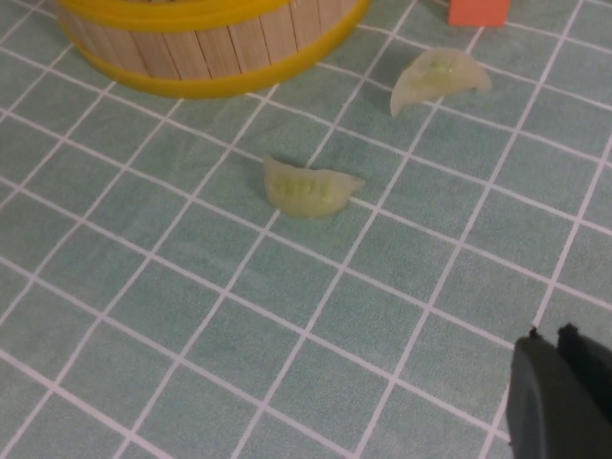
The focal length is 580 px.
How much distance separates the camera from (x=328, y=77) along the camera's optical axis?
0.37 m

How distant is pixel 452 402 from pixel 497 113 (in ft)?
0.57

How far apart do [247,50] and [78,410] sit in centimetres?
21.7

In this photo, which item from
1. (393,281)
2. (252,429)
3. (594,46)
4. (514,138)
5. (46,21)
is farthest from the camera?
(46,21)

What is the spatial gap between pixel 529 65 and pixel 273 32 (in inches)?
6.23

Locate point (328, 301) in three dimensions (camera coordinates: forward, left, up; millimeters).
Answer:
(297, -12, -37)

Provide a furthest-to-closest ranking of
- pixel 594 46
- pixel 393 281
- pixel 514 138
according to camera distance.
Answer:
pixel 594 46, pixel 514 138, pixel 393 281

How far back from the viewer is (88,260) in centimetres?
32.6

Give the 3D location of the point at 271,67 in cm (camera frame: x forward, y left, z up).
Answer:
(36.2, 2.1, 10.0)

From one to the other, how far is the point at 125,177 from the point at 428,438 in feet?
0.74

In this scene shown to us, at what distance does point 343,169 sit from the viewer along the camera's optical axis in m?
0.34

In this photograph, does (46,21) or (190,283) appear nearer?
(190,283)

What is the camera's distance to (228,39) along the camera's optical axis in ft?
1.10

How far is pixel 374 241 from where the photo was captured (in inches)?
12.24

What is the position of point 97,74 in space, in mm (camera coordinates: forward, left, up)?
(395, 139, 103)

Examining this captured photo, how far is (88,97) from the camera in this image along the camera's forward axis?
0.39 m

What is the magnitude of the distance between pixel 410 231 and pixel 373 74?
4.52 inches

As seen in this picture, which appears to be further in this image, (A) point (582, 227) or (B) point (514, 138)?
(B) point (514, 138)

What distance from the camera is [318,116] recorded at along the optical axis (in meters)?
0.36

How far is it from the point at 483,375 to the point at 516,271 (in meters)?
0.06

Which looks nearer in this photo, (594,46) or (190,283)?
(190,283)

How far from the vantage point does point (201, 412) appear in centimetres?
27.8

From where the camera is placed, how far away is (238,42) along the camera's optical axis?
33.9 cm
